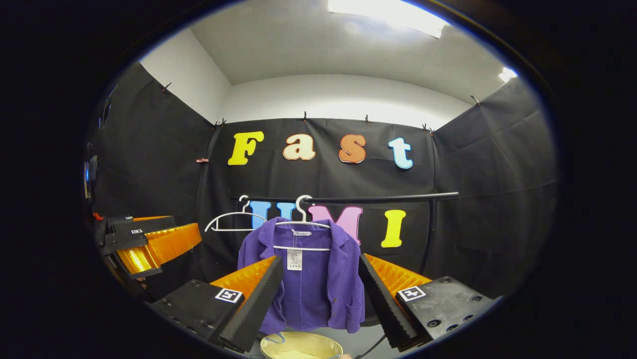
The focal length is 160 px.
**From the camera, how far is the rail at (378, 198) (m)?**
0.360

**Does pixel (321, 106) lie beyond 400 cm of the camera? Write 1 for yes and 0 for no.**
0

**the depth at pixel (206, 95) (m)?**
1.316

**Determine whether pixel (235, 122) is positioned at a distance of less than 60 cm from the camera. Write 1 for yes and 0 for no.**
0

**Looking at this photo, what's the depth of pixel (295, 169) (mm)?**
1063

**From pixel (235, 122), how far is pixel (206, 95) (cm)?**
94.5

